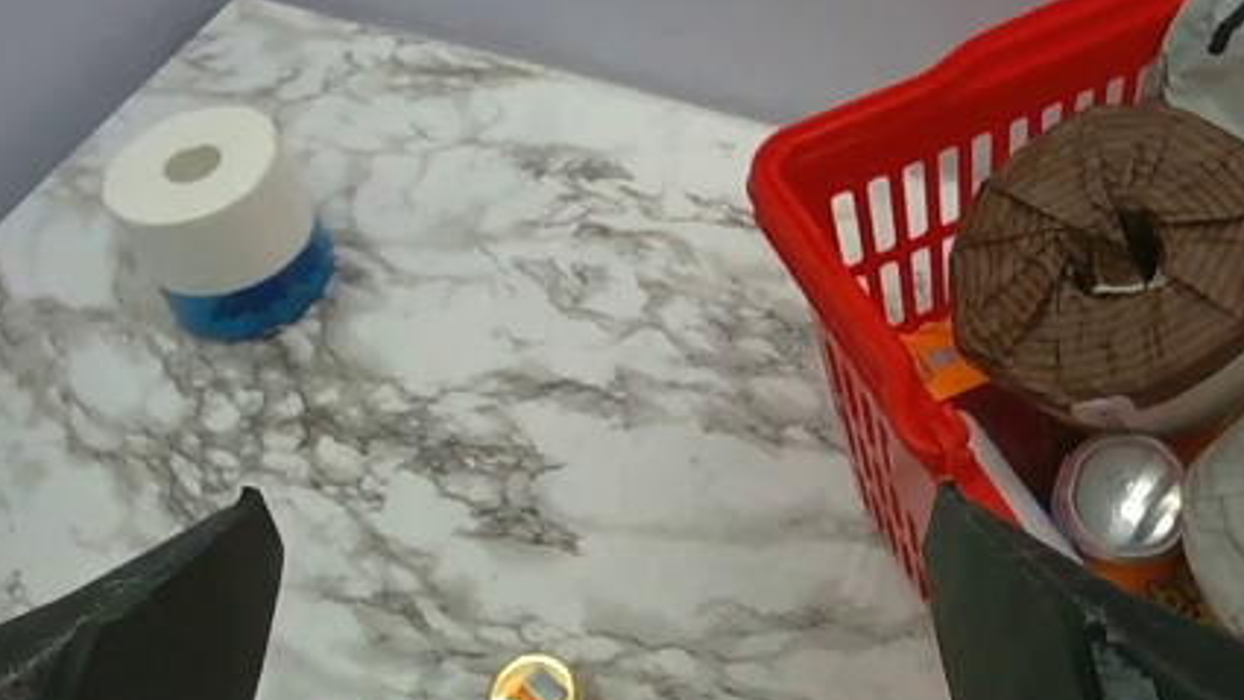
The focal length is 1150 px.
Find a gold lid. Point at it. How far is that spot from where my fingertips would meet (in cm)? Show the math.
Where the fingertips would meet: at (599, 527), depth ≈ 14.9 cm
Gold lid: at (531, 698), depth ≈ 47.9 cm
Ahead = object depth - fingertip depth = 47.9 - 14.9 = 33.0 cm
Right of the fingertips ≈ -4.2 cm
Down from the fingertips ≈ 11.5 cm
Straight-line distance = √(ahead² + right² + down²) = √(33.0² + (-4.2)² + 11.5²) = 35.2 cm
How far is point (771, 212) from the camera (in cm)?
42.0
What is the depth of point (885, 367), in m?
0.366
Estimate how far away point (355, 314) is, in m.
0.748
